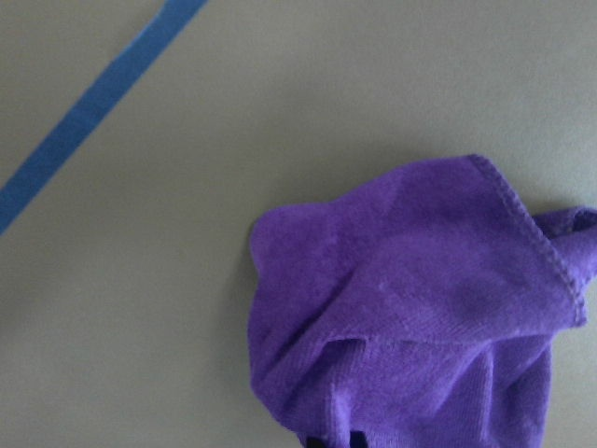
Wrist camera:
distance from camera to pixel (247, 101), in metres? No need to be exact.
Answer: 0.16 m
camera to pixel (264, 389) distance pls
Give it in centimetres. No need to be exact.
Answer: 14 cm
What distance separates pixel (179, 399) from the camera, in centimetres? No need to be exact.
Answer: 19 cm
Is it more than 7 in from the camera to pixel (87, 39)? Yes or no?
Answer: No
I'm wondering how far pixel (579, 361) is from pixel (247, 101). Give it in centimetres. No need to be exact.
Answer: 20 cm
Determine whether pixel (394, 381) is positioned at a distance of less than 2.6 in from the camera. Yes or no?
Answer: No
